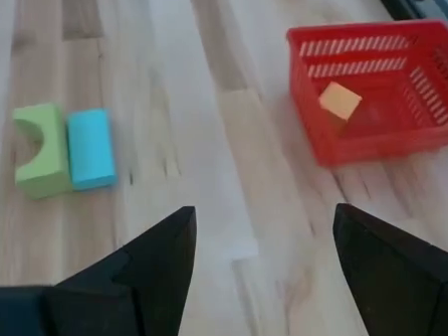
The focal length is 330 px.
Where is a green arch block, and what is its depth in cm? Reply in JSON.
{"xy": [42, 177], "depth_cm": 21.4}
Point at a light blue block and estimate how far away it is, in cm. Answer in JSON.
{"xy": [93, 173], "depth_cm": 23.2}
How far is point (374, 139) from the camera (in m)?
0.226
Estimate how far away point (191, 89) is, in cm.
29.9
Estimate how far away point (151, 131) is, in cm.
27.3
